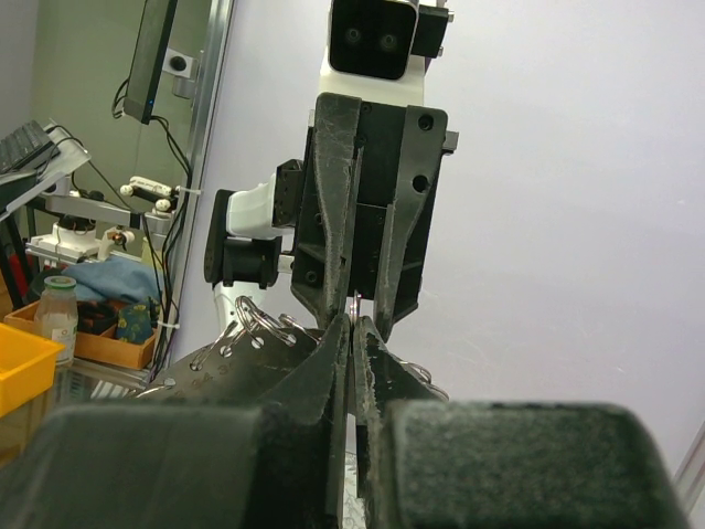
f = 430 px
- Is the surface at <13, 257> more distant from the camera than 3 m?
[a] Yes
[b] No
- [b] No
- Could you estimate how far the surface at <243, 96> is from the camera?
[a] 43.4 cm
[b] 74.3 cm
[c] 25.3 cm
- [b] 74.3 cm
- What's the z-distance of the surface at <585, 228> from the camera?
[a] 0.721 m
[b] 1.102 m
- [a] 0.721 m
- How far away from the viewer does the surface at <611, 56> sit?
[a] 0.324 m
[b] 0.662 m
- [b] 0.662 m
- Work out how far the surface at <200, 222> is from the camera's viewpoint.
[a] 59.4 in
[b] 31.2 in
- [b] 31.2 in
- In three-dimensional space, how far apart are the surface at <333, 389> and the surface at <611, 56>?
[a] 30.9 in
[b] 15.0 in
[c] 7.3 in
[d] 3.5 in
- [a] 30.9 in
